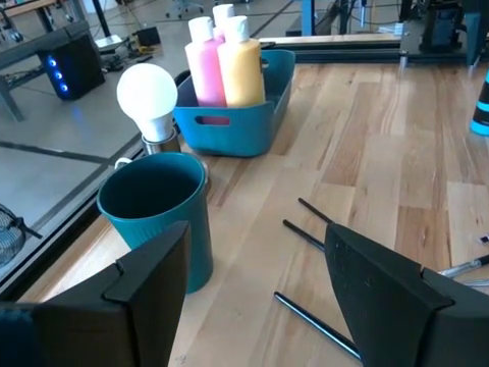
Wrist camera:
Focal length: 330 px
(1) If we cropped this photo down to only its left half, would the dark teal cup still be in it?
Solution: yes
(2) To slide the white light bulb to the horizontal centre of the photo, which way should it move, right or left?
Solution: right
